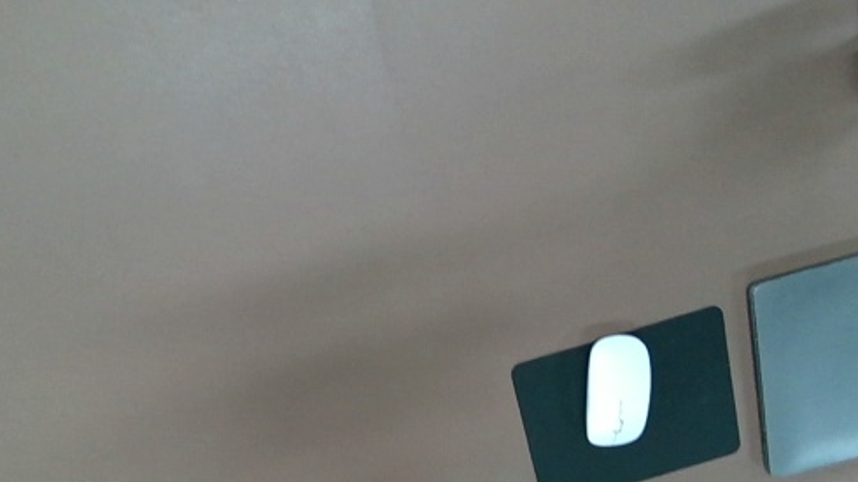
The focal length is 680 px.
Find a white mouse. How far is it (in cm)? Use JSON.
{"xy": [620, 356], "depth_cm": 62.7}
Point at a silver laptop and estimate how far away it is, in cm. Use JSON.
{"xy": [839, 326], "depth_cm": 64.2}
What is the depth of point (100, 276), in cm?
59.1
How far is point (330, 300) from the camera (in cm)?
61.0
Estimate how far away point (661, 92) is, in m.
0.572
